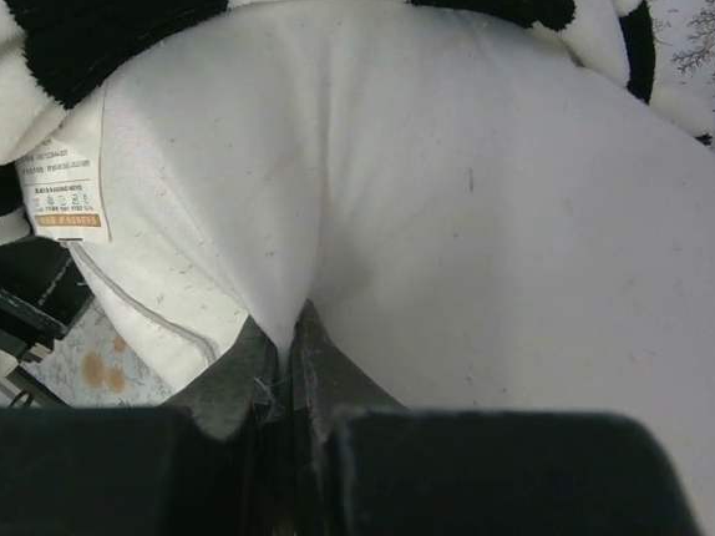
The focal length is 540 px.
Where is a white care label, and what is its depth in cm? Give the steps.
Position in the image: (57, 171)
Edge pixels: (53, 139), (70, 239)
Apparent size = sqrt((70 - 53)**2 + (239 - 139)**2) = 101 px
Physical size ~ 3.4 cm
Depth = focal length * physical size / apparent size = 540 * 3.4 / 101 = 18.2 cm
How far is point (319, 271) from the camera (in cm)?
15.8
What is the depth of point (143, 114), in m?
0.160
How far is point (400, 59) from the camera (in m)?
0.178
